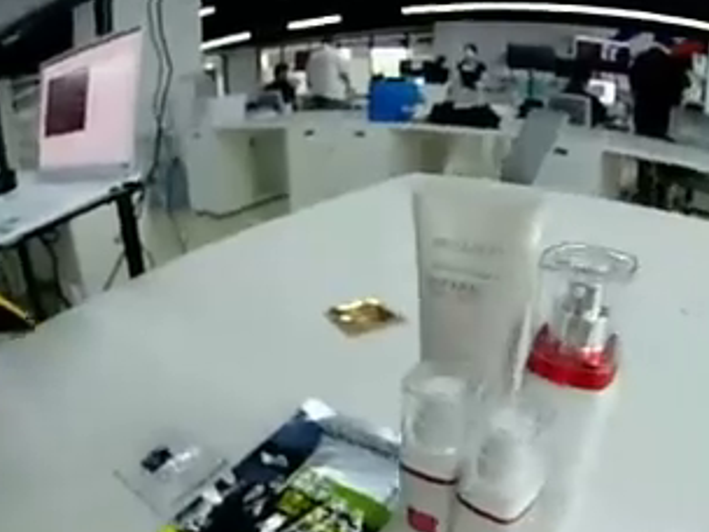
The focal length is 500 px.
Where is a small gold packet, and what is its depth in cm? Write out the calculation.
Position in the image: (364, 318)
Endpoints: (332, 323), (391, 308)
Span in the image = √((391 - 332)² + (323 - 308)²) = 61 px
Real span ≈ 6.6 cm
Depth = focal length × real span / span in the image = 500 × 6.6 / 61 = 54.1 cm
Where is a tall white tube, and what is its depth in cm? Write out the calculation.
Position in the image: (474, 281)
Endpoints: (417, 280), (534, 288)
Span in the image = √((534 - 417)² + (288 - 280)²) = 117 px
Real span ≈ 5.3 cm
Depth = focal length × real span / span in the image = 500 × 5.3 / 117 = 22.6 cm
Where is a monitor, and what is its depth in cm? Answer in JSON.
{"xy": [89, 101], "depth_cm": 64.7}
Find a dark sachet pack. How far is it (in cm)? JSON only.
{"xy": [278, 507], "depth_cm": 28.5}
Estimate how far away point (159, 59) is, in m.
3.25
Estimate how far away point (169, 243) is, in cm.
316.6
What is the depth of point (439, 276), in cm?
22.0
